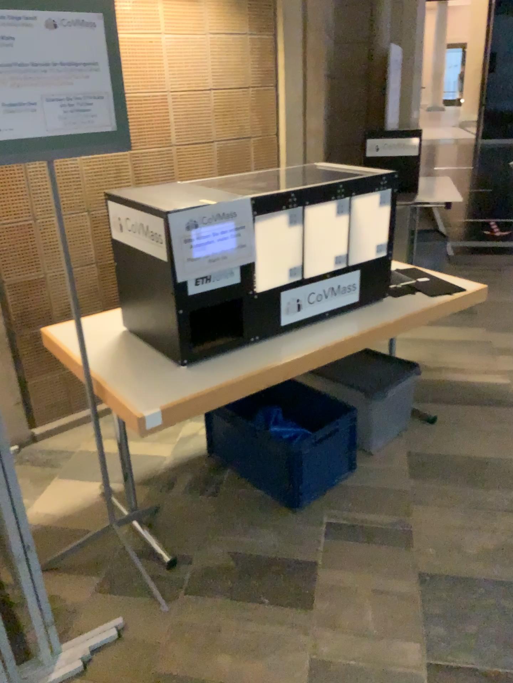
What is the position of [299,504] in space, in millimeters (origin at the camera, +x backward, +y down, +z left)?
(-2295, 683, -176)

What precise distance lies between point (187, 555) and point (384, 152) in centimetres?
378

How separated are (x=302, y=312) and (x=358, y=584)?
37.9 inches

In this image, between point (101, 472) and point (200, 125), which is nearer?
point (101, 472)

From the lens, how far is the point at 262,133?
127 inches

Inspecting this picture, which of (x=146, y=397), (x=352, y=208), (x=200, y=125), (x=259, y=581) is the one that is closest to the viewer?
(x=146, y=397)

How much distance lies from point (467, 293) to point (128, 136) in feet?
5.64

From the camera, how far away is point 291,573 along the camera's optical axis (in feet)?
6.57

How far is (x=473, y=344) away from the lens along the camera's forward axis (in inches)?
143

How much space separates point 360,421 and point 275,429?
15.4 inches

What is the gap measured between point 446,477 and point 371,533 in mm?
485

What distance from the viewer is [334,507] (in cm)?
232

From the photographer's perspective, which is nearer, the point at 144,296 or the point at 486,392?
the point at 144,296

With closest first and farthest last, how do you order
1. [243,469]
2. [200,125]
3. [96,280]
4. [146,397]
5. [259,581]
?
[146,397] < [259,581] < [243,469] < [96,280] < [200,125]

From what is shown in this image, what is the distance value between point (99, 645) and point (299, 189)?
1608mm

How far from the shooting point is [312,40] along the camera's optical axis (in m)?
3.25

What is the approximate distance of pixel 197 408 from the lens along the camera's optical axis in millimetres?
1724

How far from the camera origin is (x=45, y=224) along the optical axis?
2.53m

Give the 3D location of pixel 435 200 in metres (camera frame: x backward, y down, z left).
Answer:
(-4.72, -1.11, -1.48)

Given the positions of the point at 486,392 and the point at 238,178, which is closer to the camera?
the point at 238,178

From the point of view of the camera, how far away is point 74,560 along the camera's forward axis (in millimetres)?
2090

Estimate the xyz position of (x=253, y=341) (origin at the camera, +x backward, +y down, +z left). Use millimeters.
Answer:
(-2037, 27, 5)

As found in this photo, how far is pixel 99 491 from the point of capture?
243 centimetres
